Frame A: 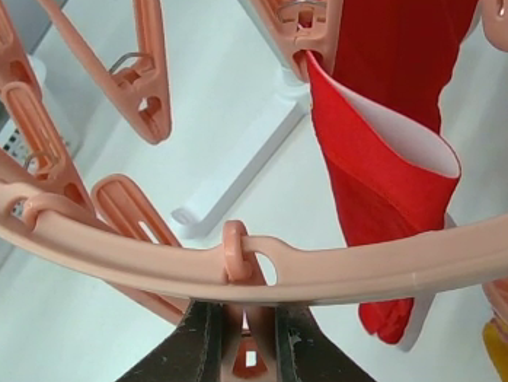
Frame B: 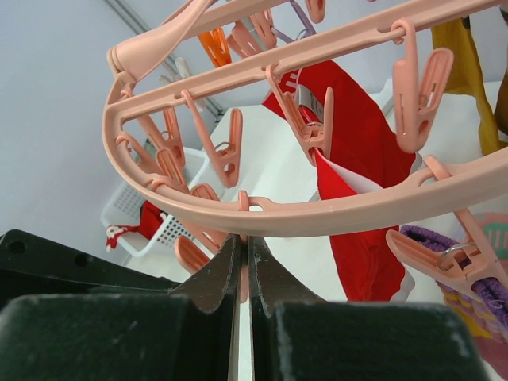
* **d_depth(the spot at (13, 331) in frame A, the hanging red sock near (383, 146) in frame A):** 0.427 m
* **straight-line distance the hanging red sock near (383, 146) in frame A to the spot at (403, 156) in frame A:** 0.007 m
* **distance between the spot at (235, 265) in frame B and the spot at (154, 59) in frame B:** 0.192 m
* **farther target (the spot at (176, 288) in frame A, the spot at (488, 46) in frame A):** The spot at (488, 46) in frame A
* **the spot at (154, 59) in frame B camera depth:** 0.230 m
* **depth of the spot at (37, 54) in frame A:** 0.822 m
